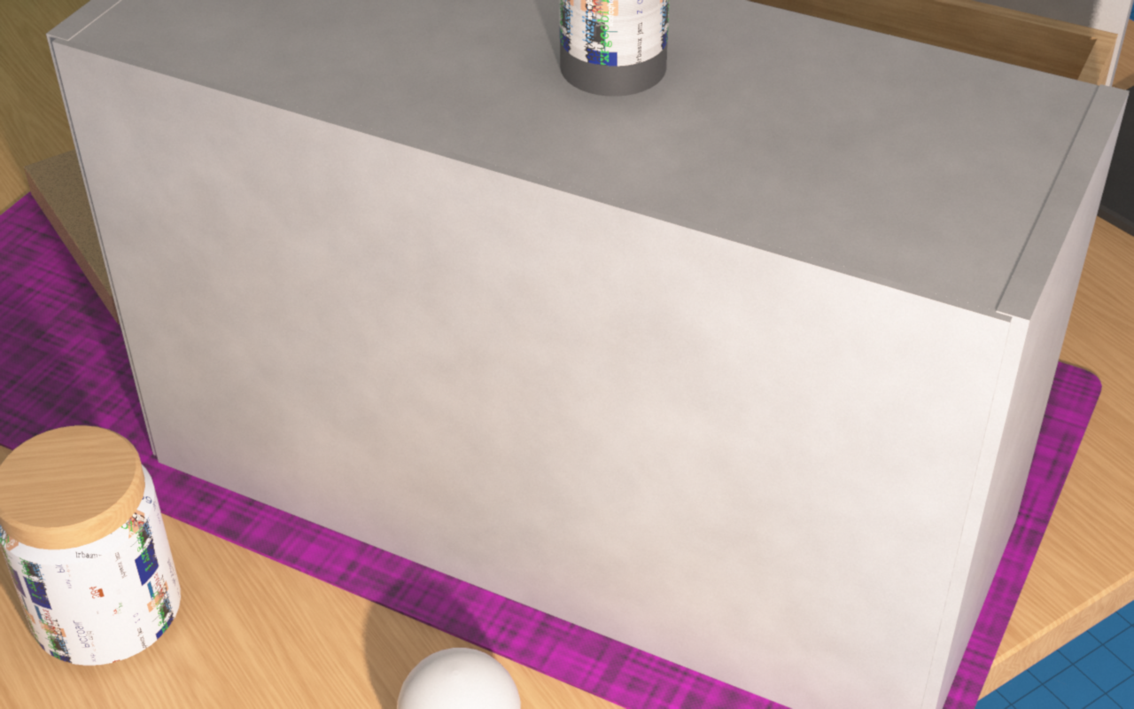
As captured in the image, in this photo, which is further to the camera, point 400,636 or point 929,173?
point 400,636

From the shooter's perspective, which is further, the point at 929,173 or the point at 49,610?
the point at 49,610

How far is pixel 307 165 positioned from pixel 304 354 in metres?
0.12

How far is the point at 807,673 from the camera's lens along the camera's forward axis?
767 mm

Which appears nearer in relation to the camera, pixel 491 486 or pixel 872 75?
pixel 872 75

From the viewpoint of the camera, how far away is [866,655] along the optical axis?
739mm

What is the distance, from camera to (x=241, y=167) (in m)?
0.72

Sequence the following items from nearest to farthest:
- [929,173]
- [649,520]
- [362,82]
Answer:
[929,173] < [362,82] < [649,520]

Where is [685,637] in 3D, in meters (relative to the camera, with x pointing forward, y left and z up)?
(0.793, -0.057, -0.136)

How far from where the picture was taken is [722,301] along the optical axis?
2.115 feet

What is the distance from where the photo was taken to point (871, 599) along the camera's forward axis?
0.71 m

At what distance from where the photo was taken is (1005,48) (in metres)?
0.81

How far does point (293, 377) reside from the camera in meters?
0.81

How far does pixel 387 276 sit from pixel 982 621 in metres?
0.35

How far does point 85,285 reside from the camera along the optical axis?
3.355 ft

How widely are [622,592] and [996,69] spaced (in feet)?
0.97

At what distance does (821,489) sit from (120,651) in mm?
355

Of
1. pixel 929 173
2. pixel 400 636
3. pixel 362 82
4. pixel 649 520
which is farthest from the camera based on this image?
pixel 400 636

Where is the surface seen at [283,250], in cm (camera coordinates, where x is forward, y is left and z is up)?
(74.7, 12.8, 4.7)

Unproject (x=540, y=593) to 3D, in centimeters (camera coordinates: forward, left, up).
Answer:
(82.4, 1.3, -11.9)

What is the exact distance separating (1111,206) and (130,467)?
640mm

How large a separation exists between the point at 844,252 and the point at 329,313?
257 millimetres

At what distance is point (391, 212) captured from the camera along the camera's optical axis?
69.9 centimetres
